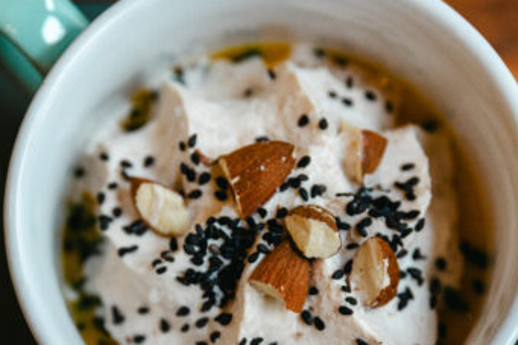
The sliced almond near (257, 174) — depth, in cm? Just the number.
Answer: 25.4
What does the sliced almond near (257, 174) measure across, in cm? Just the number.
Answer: 1.4
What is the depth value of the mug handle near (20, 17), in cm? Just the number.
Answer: 25.1
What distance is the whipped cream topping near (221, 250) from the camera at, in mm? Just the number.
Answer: 258
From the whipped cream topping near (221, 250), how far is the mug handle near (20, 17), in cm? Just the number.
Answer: 5.4
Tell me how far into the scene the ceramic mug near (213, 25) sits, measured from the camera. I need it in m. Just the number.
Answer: 0.270
